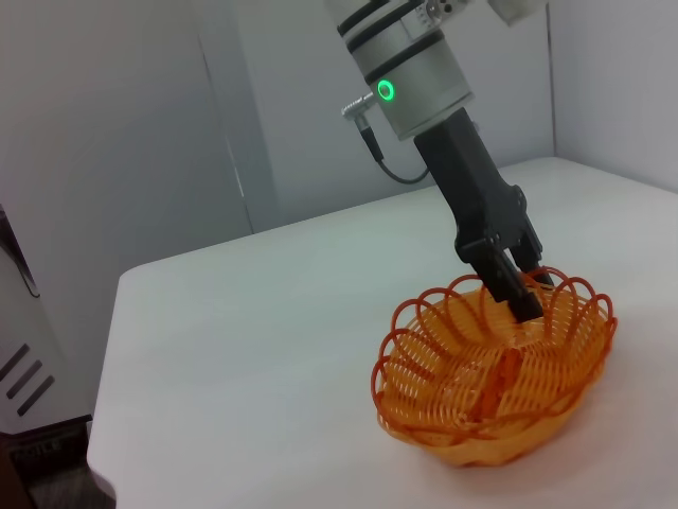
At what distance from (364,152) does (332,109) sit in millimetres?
75

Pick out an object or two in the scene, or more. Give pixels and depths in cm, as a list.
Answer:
- basket (493, 383): 42.5 cm

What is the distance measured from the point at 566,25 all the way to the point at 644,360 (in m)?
0.536

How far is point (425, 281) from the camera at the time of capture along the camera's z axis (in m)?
0.626

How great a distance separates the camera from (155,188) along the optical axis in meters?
1.069

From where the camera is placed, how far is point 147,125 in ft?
3.376

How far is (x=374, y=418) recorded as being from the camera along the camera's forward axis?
0.439 meters

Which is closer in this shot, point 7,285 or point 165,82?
point 165,82

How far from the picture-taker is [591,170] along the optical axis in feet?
2.747

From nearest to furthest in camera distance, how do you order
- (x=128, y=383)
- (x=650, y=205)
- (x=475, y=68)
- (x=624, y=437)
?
(x=624, y=437)
(x=128, y=383)
(x=650, y=205)
(x=475, y=68)

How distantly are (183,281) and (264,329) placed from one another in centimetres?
19.8

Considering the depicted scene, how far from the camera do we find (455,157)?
0.410 meters

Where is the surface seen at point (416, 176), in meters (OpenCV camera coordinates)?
(0.102, -0.114, 0.922)

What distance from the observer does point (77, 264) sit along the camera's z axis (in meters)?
1.103

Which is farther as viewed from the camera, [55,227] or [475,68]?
[55,227]

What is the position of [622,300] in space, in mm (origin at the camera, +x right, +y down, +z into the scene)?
(221, 36, 519)

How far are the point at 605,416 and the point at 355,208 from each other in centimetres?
54.2

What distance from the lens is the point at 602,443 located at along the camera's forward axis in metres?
0.375
